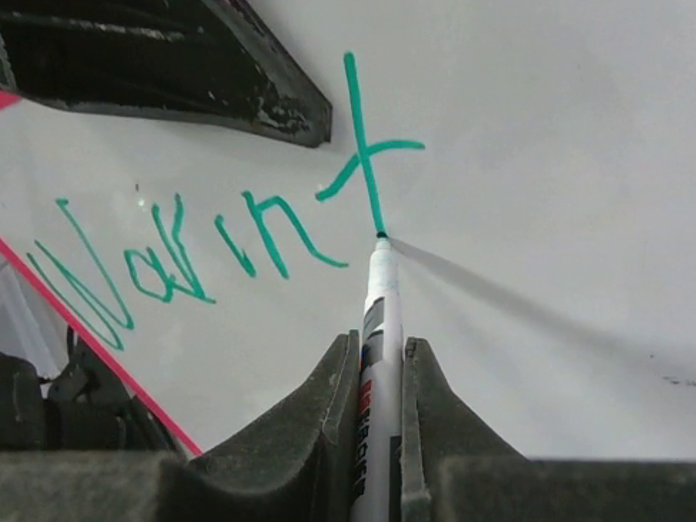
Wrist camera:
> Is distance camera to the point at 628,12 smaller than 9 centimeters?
no
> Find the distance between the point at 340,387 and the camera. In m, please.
0.109 meters
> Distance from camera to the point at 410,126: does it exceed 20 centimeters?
no
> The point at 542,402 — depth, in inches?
8.4 inches
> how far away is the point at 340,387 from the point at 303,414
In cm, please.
1.4 centimeters
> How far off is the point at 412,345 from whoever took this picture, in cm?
13.6 centimeters
